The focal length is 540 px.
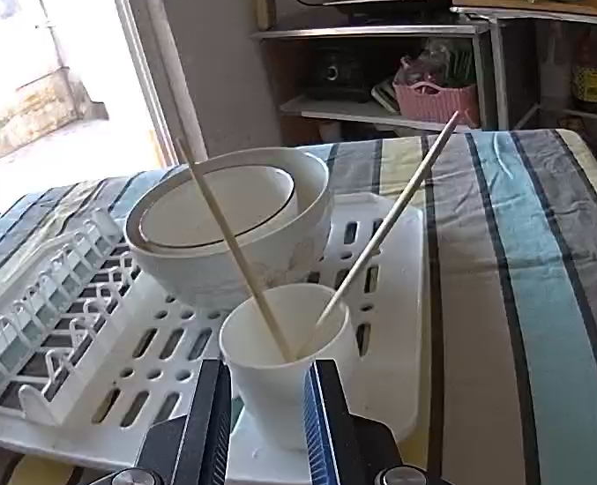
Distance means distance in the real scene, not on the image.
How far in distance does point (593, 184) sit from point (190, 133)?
129.8 centimetres

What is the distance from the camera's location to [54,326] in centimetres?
42.3

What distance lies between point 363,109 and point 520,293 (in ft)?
4.098

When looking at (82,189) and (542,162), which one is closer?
(542,162)

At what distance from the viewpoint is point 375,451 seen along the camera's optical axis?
9.0 cm

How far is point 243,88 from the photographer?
5.260ft

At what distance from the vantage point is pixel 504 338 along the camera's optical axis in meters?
0.326

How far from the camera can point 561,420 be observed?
0.263 metres

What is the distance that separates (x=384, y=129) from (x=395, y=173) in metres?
1.117

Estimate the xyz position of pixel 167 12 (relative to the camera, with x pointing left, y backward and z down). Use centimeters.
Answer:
(34.8, -135.4, -62.6)

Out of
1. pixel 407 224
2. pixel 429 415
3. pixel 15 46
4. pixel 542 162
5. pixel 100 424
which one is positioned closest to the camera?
pixel 429 415

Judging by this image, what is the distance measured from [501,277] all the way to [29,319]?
0.378 metres

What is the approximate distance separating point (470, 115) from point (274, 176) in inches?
40.21

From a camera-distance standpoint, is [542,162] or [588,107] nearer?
[542,162]

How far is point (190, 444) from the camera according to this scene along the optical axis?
87 millimetres

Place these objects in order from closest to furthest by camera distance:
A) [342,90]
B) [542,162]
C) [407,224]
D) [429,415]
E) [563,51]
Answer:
1. [429,415]
2. [407,224]
3. [542,162]
4. [563,51]
5. [342,90]

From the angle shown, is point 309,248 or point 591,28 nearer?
point 309,248

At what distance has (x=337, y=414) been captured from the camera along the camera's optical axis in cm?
9.9

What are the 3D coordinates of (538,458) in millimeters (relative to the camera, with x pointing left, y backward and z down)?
(-126, -247, 111)

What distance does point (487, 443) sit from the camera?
0.265 m

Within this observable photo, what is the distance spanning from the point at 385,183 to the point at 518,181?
0.130 metres

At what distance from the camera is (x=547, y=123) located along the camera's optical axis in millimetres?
1453

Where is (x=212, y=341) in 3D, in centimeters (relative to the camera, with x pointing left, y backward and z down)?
(6.0, -37.3, 7.0)
